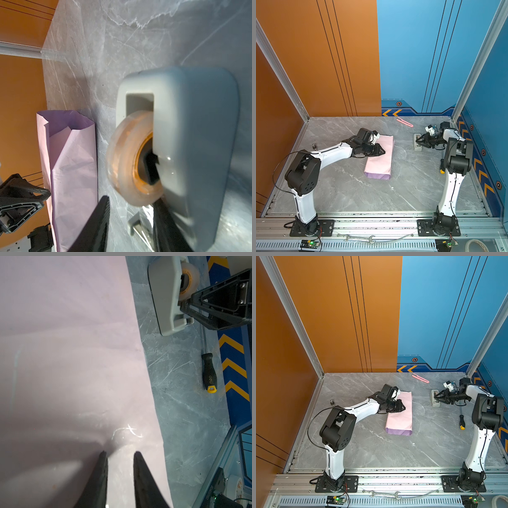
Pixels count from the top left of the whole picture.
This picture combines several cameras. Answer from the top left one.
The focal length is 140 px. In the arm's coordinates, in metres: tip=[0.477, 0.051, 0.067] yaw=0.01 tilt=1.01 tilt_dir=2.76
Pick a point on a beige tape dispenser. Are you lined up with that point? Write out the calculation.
Beige tape dispenser: at (194, 142)
Where the gripper would land if lowered straight down: (175, 179)
Error right in the picture ≈ 0.039 m
Error up in the picture ≈ 0.047 m
Picture right, in the arm's axes = (cos(yaw), sin(yaw)) = (cos(0.01), sin(0.01)) = (1.000, 0.010)
Picture up, in the arm's axes = (-sin(yaw), cos(yaw)) = (-0.010, 1.000)
Move = error right · picture right + error up · picture up = 0.039 · (1.000, 0.010) + 0.047 · (-0.010, 1.000) = (0.039, 0.047) m
New position = tip + move = (0.477, 0.051) + (0.039, 0.047) = (0.516, 0.098) m
Length of the move = √(0.039² + 0.047²) = 0.061 m
Lined up (within 0.02 m)? 0.061 ≥ 0.02, so no
